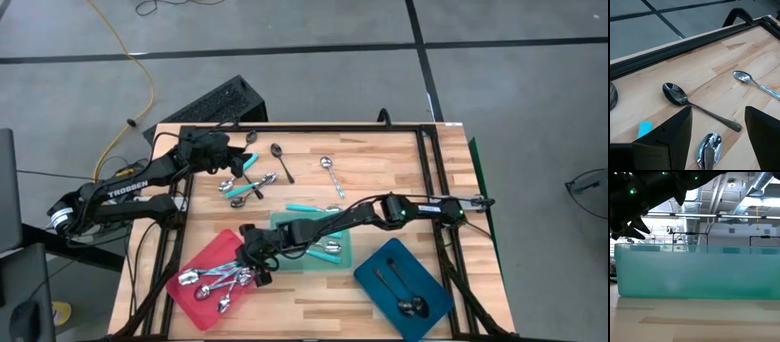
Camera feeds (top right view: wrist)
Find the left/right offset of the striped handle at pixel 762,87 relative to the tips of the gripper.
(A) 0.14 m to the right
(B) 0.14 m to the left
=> A
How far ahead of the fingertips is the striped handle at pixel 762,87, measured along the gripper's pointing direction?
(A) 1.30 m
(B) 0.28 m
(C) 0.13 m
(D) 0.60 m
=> B
